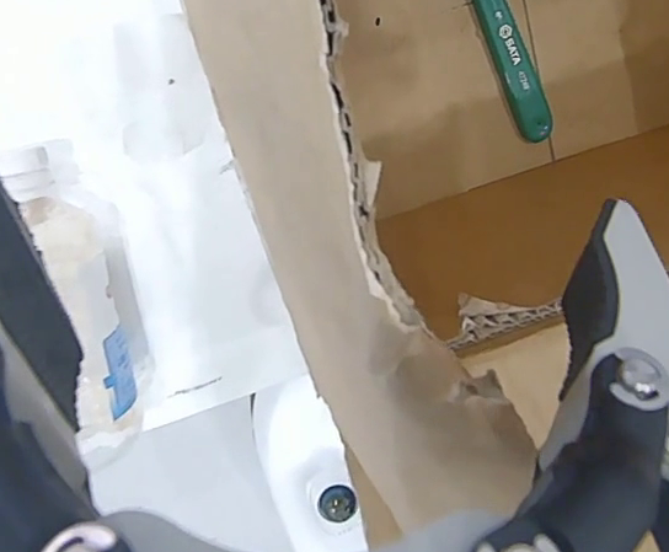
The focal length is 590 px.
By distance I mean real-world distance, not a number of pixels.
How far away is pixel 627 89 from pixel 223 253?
0.912 ft

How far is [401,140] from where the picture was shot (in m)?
0.36

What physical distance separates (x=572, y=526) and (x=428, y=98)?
0.32 m

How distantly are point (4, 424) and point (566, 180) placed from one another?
1.099ft

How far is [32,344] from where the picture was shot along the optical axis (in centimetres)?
10.0

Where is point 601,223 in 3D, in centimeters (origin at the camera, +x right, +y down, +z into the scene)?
(5.4, -1.1, 12.0)

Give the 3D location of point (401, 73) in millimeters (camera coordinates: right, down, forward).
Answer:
(41, -123, 348)

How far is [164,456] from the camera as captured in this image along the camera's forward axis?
3.485ft

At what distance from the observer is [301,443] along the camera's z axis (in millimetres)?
759

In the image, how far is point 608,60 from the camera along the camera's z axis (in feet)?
1.18

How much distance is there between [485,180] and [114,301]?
24.7cm

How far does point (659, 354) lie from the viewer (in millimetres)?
97

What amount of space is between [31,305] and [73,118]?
25.6cm

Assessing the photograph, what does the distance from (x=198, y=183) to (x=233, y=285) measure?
0.07 metres

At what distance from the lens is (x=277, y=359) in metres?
0.40

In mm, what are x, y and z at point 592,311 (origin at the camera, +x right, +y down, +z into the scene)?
(46, 6, 109)

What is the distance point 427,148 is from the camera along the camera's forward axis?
1.205ft

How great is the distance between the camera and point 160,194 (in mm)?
347
